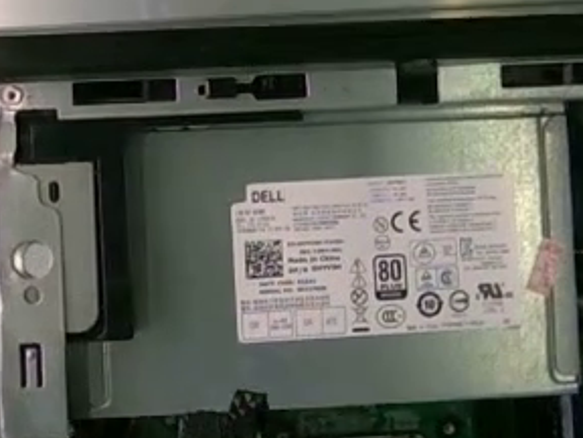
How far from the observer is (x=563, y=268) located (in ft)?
0.763

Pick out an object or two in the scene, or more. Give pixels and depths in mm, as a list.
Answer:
- power-supply box (335, 266): 222 mm

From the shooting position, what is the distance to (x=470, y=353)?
0.756ft

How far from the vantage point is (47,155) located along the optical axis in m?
0.196

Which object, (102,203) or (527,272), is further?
(527,272)

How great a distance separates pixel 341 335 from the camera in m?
0.224

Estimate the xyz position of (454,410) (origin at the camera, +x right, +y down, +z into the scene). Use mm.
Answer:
(71, 84, 380)

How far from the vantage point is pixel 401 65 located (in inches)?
8.30

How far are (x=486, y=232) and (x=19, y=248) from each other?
4.91 inches

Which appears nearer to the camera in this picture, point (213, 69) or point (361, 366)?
point (213, 69)

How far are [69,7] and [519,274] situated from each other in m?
0.233

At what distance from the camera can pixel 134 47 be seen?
19.7 centimetres

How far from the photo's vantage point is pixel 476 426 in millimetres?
382

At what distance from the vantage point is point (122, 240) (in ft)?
0.662

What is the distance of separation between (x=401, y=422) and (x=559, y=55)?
0.208 m

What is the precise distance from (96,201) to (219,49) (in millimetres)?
50

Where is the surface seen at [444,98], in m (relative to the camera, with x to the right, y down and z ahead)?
(0.039, -0.032, 0.214)
